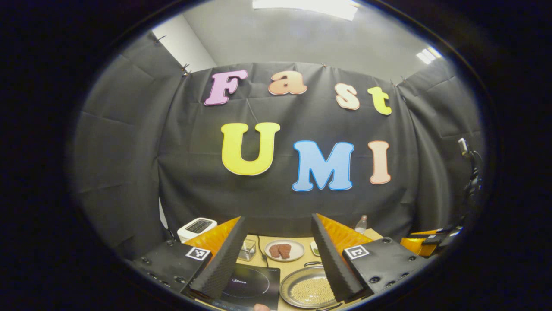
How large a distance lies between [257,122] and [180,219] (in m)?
1.021

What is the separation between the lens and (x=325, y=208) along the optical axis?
0.742m

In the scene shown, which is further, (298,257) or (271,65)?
(271,65)

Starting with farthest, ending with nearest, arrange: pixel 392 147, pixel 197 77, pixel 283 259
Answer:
pixel 197 77, pixel 392 147, pixel 283 259

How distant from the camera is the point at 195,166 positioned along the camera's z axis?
2.562ft

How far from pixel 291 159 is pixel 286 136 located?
0.156 meters

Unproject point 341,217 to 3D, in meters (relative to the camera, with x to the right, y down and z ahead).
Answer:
(0.416, 0.437, 0.727)

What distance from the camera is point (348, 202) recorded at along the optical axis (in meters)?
0.734

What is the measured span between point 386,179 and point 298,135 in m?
0.723

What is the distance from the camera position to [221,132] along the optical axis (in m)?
0.802

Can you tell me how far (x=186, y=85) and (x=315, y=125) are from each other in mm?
1139

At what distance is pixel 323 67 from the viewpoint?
841 mm

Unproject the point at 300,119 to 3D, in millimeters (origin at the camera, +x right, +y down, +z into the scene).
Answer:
(147, -264, 809)

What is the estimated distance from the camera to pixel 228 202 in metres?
0.764

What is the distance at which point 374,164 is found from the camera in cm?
74.5

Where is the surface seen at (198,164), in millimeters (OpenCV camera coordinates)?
(-502, 54, 782)

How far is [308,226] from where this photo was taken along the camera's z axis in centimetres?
73.9

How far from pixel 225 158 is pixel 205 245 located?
74.9 centimetres

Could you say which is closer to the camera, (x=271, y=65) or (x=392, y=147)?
(x=392, y=147)

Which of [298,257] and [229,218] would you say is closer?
[298,257]

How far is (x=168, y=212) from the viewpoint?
30.51 inches

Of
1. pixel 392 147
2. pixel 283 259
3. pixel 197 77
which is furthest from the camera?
pixel 197 77

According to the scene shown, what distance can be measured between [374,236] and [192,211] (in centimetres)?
126.3
